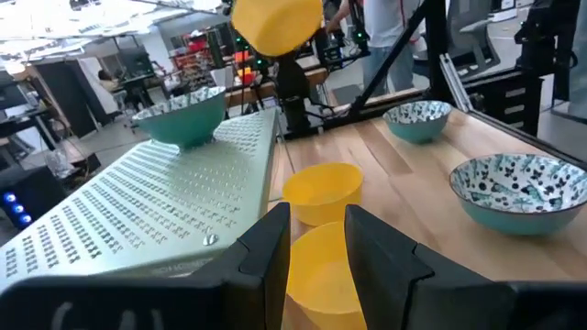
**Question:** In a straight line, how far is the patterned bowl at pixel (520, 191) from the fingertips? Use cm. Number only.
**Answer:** 36.1

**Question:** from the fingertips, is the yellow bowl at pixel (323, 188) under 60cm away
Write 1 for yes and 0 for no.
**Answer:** 1

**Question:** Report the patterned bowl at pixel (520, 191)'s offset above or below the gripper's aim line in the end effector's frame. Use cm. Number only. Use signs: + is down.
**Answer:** 9.3

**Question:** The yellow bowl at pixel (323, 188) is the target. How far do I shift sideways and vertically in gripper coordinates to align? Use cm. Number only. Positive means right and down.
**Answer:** 3.5, 14.7

